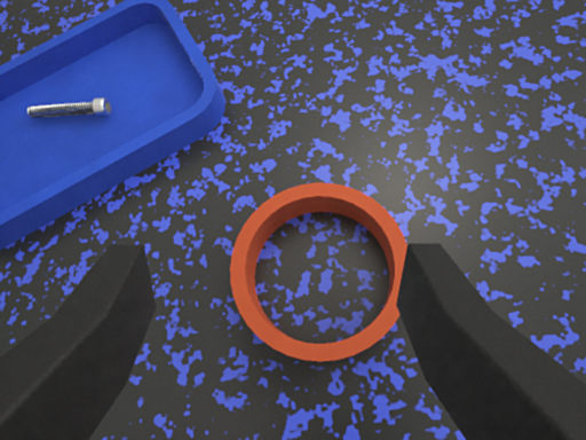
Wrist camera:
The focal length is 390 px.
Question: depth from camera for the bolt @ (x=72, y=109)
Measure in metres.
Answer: 0.268 m

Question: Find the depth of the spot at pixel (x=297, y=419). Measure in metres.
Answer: 0.199 m

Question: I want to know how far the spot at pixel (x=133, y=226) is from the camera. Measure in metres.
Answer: 0.247 m

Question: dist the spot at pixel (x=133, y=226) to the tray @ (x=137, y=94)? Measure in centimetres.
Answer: 9.7 cm

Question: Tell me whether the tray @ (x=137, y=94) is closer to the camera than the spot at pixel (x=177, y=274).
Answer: no

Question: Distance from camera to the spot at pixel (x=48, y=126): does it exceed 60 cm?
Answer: no

